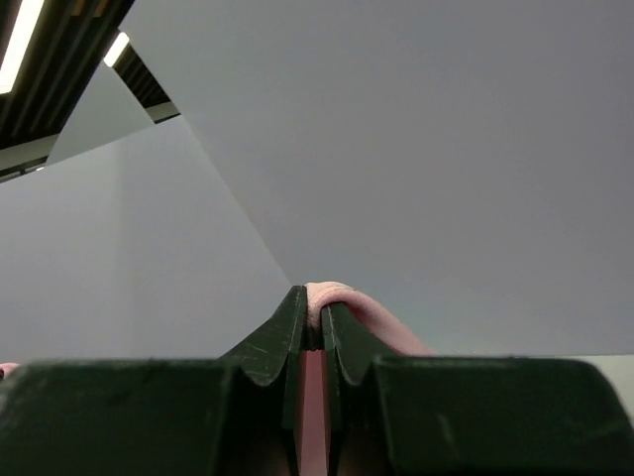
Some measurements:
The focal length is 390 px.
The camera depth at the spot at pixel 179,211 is 103.4 cm.
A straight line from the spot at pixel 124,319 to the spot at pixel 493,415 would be 97.6 cm long.
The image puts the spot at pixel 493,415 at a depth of 3.0 cm.
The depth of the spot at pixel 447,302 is 96.0 cm.
